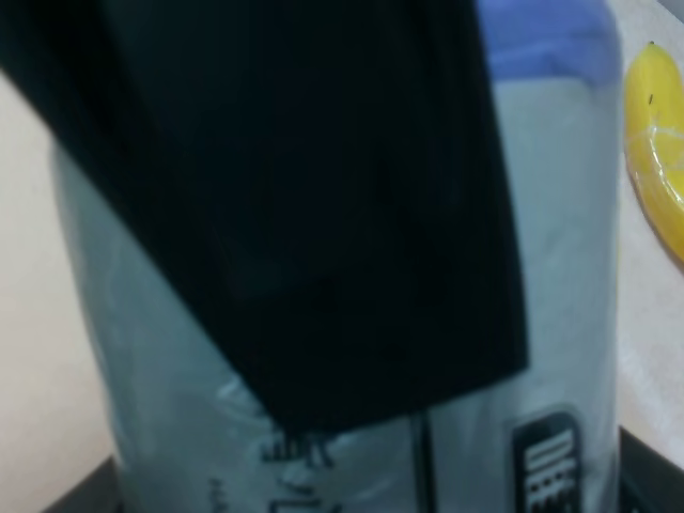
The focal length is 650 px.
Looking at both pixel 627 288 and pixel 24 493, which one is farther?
pixel 627 288

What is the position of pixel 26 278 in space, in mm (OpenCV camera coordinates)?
(-176, 12, 363)

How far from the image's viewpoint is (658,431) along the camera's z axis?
362 millimetres

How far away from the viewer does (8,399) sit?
33.8 cm

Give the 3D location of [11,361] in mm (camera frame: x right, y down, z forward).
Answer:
(-175, 55, 345)

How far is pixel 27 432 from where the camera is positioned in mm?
333

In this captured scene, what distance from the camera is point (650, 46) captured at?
0.443m

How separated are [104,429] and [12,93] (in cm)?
21.7

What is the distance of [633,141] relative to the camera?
415 millimetres

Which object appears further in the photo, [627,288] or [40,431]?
[627,288]

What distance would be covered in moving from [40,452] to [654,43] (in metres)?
0.481

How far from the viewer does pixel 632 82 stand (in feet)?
1.398

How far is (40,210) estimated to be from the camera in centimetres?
37.9

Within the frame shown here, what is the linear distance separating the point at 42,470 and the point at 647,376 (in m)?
0.328

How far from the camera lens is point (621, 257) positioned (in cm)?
40.5

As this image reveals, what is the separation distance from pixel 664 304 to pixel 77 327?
33.9cm

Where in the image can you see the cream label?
(556, 268)
